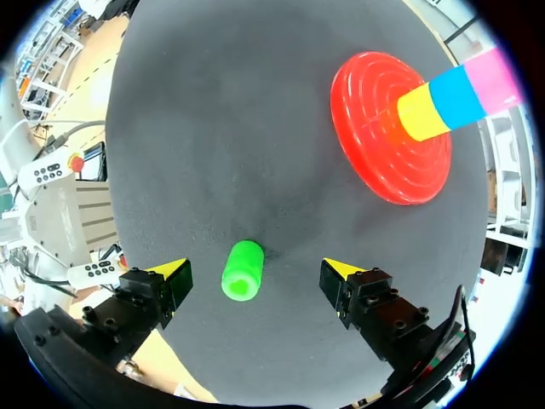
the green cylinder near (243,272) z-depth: 9.7 cm
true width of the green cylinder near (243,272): 2.2 cm
